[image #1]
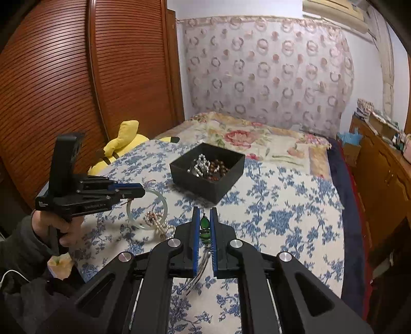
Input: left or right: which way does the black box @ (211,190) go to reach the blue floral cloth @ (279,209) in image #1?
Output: right
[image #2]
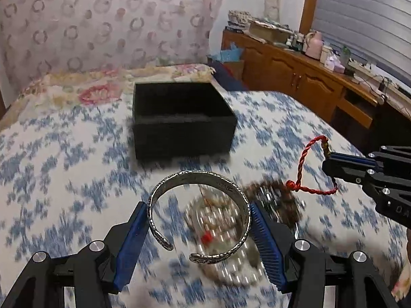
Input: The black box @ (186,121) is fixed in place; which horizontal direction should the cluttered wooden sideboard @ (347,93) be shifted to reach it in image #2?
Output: left
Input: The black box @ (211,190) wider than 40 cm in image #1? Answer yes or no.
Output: No.
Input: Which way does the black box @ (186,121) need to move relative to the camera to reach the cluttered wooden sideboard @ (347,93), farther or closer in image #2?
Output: farther
